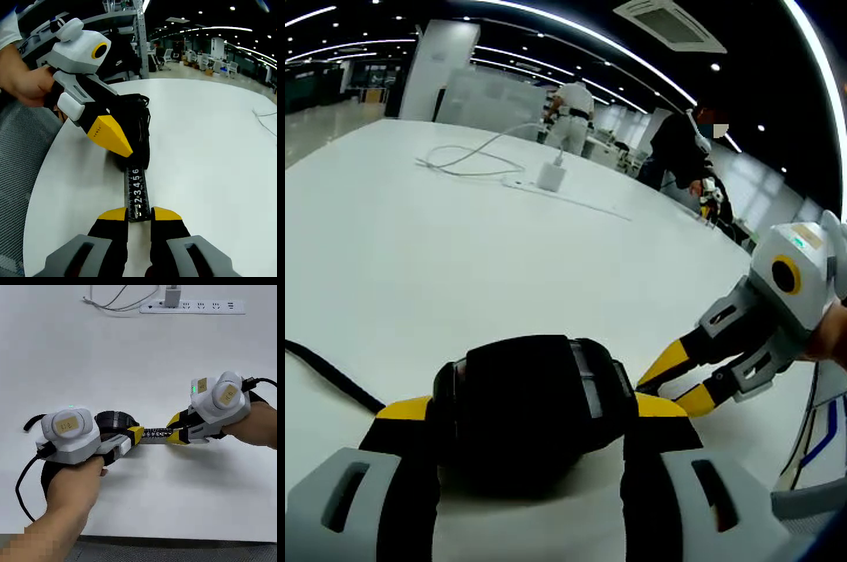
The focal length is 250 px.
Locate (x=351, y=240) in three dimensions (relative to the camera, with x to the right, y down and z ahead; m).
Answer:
(-0.207, -0.041, 0.171)

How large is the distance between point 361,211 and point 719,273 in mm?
757

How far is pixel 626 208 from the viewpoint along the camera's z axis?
61.3 cm

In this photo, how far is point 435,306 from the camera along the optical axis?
0.170m

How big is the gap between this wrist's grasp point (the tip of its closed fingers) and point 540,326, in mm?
92

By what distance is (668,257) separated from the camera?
18.54 inches

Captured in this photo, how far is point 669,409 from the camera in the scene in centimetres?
9.0

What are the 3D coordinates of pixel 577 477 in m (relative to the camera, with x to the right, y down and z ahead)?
(0.011, 0.123, 0.120)

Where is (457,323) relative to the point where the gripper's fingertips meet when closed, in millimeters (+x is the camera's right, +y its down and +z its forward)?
(-70, -28, 54)

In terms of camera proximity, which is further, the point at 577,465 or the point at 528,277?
the point at 528,277

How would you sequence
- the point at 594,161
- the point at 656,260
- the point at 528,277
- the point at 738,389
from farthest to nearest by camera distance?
the point at 594,161, the point at 656,260, the point at 528,277, the point at 738,389

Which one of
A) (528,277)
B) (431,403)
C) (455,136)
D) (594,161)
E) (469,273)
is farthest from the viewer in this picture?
(594,161)

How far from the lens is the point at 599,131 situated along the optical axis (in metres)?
5.091

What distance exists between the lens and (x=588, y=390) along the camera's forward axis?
7.6 cm

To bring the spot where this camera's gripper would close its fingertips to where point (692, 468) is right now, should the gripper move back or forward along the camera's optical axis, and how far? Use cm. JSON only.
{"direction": "back", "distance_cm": 6.4}

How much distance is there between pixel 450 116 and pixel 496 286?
37.59 inches

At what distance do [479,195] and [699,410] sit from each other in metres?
0.365

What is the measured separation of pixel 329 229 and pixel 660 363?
33.9 centimetres

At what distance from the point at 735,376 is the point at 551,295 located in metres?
0.178

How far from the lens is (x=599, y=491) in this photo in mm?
115

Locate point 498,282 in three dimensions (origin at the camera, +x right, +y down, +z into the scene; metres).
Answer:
(-0.061, 0.002, 0.218)

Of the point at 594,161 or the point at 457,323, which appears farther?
the point at 594,161

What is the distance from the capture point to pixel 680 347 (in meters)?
0.176

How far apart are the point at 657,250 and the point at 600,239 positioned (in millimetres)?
152

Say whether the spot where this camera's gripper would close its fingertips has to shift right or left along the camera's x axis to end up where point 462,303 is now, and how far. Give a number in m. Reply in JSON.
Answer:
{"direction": "left", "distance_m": 0.073}

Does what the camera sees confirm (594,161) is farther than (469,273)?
Yes

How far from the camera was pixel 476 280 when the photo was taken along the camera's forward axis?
0.209 m
